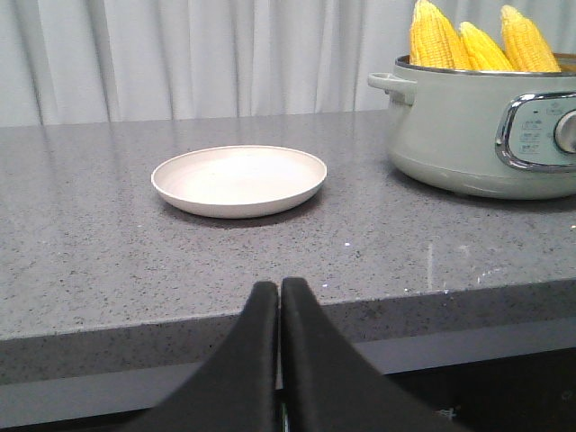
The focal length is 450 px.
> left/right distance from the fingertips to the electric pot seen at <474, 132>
right by 197 mm
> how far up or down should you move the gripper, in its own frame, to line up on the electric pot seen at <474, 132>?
down by 30 mm
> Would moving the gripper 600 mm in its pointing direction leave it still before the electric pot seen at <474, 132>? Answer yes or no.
no
